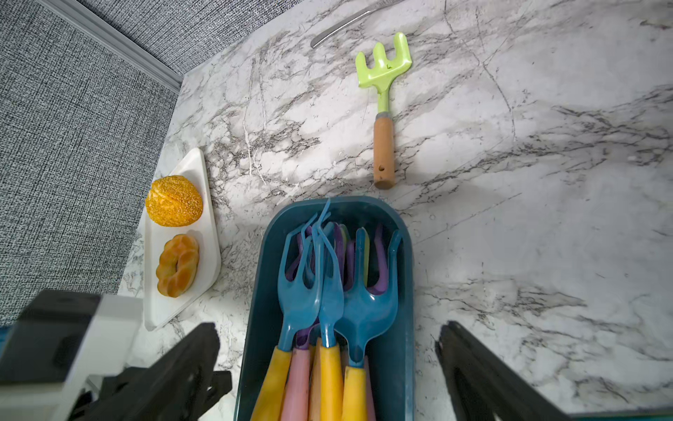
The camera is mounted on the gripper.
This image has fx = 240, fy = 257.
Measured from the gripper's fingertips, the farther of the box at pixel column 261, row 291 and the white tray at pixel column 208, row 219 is the white tray.
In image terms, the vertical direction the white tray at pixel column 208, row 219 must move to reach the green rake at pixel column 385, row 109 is up.
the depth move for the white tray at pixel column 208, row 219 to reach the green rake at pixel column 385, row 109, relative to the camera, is closer
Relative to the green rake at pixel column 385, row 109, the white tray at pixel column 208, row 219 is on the left in the image.
